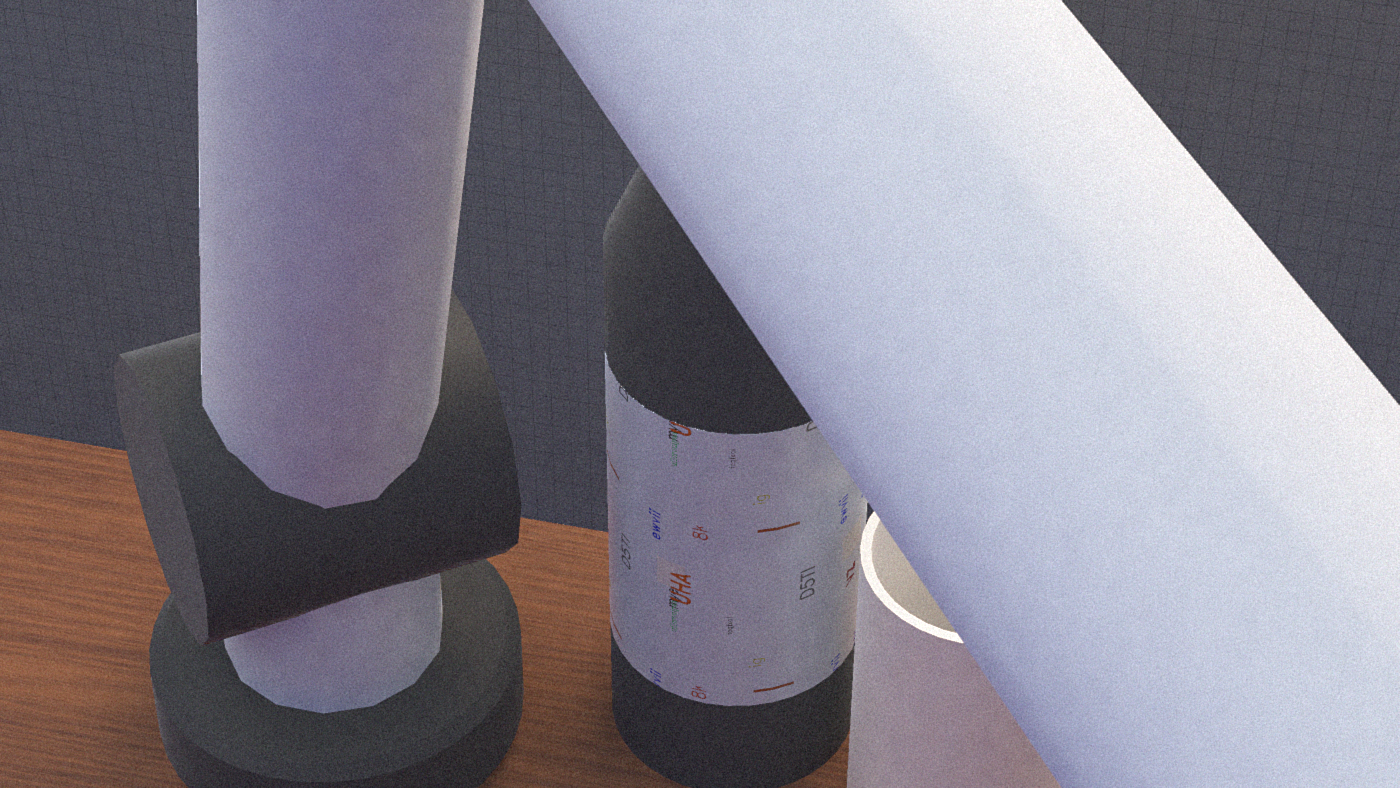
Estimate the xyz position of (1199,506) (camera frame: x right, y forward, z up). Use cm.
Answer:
(6.2, 39.2, -1.4)

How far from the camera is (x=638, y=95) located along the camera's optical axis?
472 millimetres

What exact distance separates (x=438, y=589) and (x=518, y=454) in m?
0.395

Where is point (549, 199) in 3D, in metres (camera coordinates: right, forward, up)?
(-0.059, 1.245, 0.076)

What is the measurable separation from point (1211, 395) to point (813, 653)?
0.536m

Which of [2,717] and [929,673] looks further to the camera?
[2,717]

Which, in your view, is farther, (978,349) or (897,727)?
(897,727)

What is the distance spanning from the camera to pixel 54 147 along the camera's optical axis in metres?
1.287

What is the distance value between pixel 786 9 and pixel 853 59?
0.048ft

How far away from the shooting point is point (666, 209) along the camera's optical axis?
83.3 cm

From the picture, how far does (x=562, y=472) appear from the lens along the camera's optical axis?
1345 mm

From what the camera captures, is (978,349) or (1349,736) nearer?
(1349,736)

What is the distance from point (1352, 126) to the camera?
113.5 cm

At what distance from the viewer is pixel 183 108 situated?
49.47 inches

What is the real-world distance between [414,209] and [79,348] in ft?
2.076

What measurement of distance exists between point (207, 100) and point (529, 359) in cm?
56.8

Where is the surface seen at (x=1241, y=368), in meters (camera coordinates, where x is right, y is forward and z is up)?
(0.069, 0.403, 0.003)

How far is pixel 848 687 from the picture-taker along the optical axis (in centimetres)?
96.2

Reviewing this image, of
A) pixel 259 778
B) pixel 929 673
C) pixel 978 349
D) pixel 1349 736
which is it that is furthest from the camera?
pixel 259 778

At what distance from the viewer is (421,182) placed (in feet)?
2.473

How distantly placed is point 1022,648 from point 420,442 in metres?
0.482

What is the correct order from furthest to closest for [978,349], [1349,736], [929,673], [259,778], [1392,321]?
[1392,321] > [259,778] > [929,673] > [978,349] > [1349,736]

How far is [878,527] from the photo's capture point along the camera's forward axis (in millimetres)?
892
